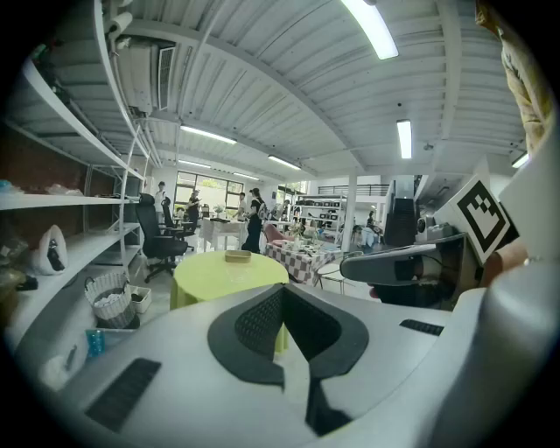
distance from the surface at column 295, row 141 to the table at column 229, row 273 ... 351.0 centimetres
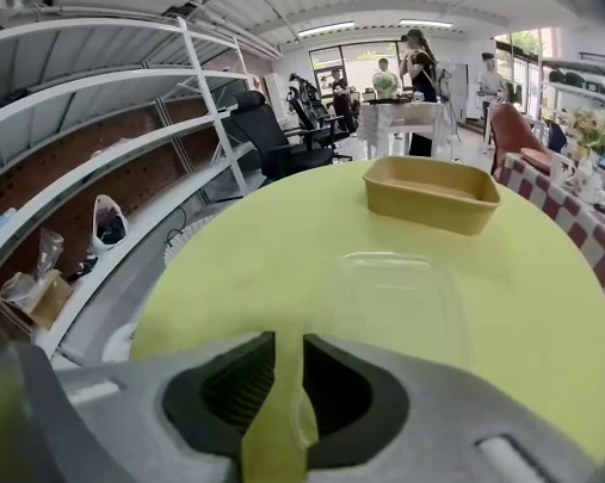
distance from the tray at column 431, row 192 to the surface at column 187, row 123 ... 152.4 centimetres
